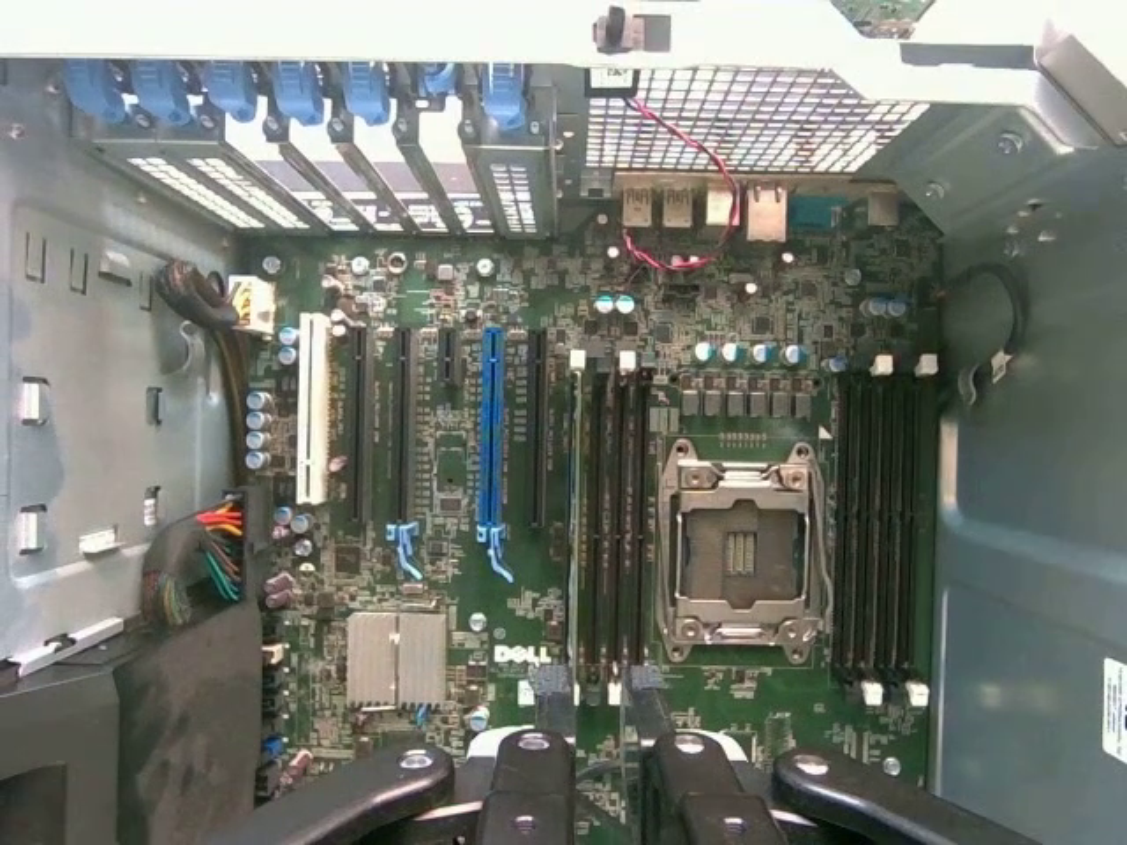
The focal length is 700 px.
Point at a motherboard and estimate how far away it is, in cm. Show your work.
Pixel: (560, 453)
Edges: (275, 497), (932, 491)
Size in pixels = sqrt((932 - 275)^2 + (497 - 491)^2) = 657 px
True size ≈ 30.8 cm
Distance from the camera = focal length * true size / size in pixels = 700 * 30.8 / 657 = 32.8 cm
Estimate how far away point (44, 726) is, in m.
0.194
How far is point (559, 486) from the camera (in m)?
0.325
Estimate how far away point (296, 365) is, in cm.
32.4
